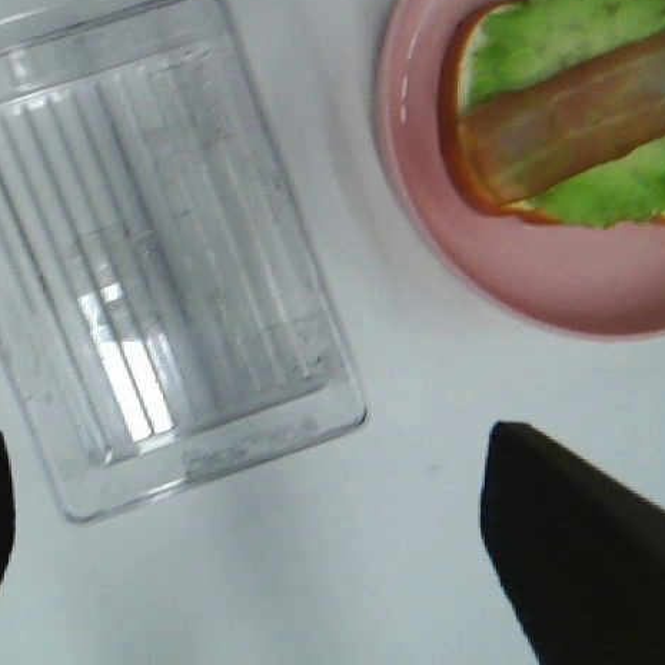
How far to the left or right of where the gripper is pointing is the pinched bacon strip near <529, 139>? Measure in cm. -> Roughly 12.2 centimetres to the right for the pinched bacon strip near <529, 139>.
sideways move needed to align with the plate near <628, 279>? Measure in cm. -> That's 18.3 centimetres to the right.
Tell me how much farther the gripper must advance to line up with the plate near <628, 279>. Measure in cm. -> 21.1 centimetres or so.
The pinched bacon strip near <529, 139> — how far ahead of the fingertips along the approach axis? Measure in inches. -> 7.8 inches in the pointing direction.
